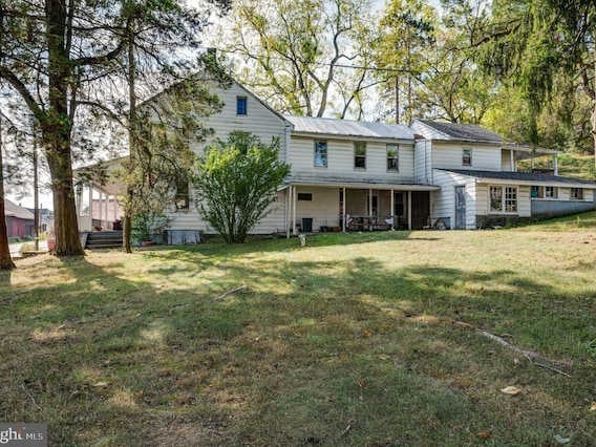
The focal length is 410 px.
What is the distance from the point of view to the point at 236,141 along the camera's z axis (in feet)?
49.6

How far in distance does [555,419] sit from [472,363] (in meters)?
0.87

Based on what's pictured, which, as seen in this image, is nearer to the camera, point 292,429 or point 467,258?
point 292,429

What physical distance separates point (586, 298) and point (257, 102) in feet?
56.3

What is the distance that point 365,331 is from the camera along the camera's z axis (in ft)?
14.2

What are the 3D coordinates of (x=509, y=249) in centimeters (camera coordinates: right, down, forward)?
(471, 57, 909)

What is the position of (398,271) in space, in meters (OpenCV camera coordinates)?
(1.81, 0.86, 7.41)

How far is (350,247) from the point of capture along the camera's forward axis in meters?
11.6

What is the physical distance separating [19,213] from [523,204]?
48.1 meters

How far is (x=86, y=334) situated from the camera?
458cm

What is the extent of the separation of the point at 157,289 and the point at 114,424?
4440 millimetres

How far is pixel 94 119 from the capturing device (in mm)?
10656

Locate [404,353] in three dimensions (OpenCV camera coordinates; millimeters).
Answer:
(949, 1152, 3654)

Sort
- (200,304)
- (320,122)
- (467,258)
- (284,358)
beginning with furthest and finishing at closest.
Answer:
(320,122)
(467,258)
(200,304)
(284,358)

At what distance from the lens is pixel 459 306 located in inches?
197

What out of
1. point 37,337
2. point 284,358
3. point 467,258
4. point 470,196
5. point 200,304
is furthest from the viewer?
point 470,196

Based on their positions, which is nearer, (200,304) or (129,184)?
(200,304)

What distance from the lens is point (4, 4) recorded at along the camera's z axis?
736cm

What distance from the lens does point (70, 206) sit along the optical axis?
12.9 m

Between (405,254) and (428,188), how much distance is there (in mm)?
12013

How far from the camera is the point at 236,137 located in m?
15.3

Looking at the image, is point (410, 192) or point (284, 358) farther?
point (410, 192)

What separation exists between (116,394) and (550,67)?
30.2 feet
